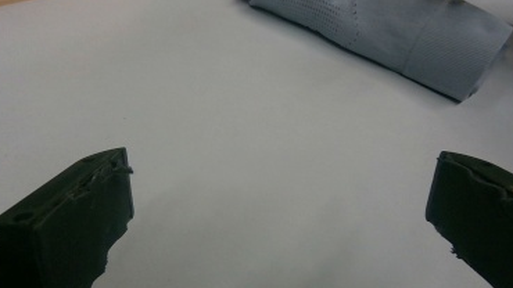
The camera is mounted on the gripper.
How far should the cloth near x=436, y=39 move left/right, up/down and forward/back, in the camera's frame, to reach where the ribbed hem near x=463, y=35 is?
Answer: 0.017 metres right, then 0.000 metres up, then 0.008 metres back
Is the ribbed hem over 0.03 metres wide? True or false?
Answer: true
